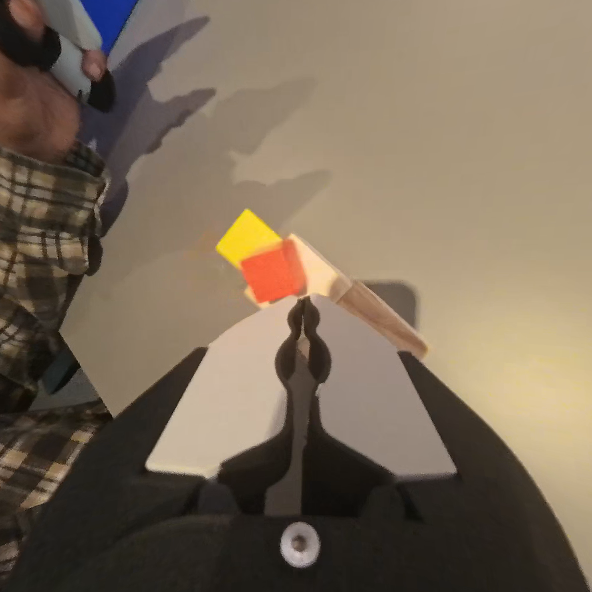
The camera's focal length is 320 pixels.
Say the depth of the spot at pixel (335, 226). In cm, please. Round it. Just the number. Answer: 24
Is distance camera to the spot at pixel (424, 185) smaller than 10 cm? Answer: no
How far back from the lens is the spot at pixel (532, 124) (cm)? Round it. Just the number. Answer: 19
